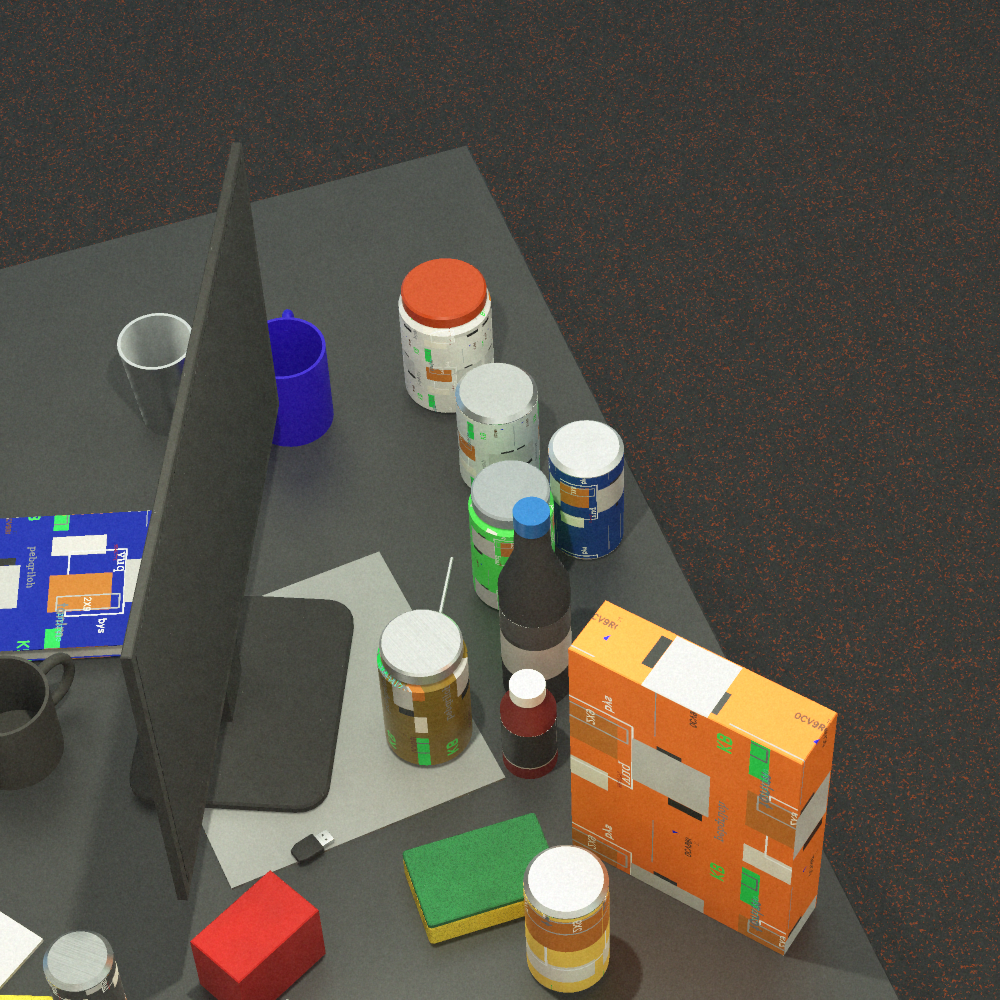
camera-nearest of the monitor located at (205, 579) and the spot at pixel (9, 368) = the monitor located at (205, 579)
direct distance the spot at pixel (438, 328)–the spot at pixel (739, 547) = 1.26 m
sensor-to-can located at (496, 418) distance = 2.38 m
nearer item, the mug located at (300, 381) vs the spot at pixel (783, 643) = the mug located at (300, 381)
depth of the cup located at (155, 365) = 2.52 m
the cup located at (155, 365) → the monitor located at (205, 579) length = 0.48 m
